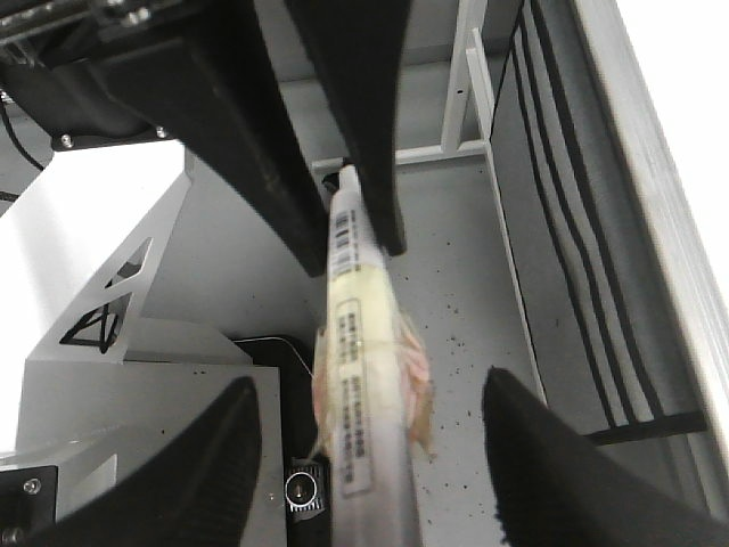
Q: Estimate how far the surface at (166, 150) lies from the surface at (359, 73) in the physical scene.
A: ~16.2 inches
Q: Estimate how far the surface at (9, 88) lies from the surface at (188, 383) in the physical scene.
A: ~15.0 inches
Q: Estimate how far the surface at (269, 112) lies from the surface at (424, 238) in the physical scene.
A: ~41.7 inches
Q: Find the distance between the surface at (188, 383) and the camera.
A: ~25.9 inches
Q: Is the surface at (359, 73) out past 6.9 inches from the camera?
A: No
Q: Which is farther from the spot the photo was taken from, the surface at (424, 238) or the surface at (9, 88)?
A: The surface at (424, 238)
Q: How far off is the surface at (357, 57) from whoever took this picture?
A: ~3.9 inches
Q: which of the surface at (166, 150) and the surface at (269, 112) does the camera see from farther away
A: The surface at (166, 150)
